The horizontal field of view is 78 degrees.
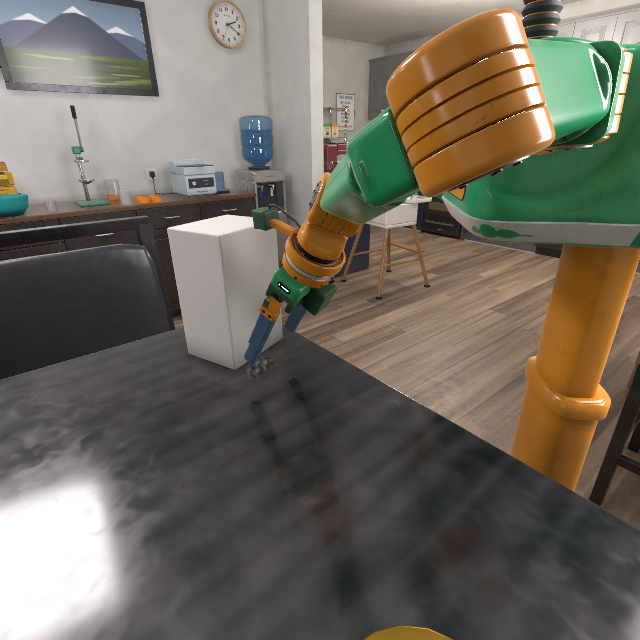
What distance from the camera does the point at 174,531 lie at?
0.345 metres

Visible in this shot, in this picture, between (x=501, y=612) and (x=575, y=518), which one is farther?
(x=575, y=518)

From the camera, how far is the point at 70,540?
1.112ft

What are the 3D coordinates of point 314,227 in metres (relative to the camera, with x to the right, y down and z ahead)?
(-0.006, -0.097, 0.415)

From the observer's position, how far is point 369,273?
388.8cm

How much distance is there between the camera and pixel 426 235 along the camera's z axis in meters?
5.351

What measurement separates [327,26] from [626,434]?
525.8 cm

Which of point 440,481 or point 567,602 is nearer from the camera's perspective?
point 567,602

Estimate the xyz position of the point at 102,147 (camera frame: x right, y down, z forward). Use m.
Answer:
(-1.515, -1.202, 2.768)

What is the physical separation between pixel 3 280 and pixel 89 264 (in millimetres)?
159

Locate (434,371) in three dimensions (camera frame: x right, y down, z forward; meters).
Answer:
(0.648, 0.292, 2.249)

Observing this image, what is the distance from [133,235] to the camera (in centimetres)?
257.7

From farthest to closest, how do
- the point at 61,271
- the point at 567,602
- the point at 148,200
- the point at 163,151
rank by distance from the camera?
the point at 163,151, the point at 148,200, the point at 61,271, the point at 567,602

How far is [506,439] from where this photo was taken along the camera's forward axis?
5.702 ft

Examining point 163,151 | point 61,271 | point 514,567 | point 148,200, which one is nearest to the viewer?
point 514,567

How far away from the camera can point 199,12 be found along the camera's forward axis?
287.9 centimetres

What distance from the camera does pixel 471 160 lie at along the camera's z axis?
7.57 inches

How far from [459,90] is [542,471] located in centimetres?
69.3

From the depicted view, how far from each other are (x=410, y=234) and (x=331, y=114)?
2045 millimetres

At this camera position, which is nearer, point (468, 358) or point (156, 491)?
point (156, 491)

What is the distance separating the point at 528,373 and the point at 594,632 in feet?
1.607

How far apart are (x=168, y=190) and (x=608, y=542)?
3.370 m

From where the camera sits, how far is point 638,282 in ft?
11.636
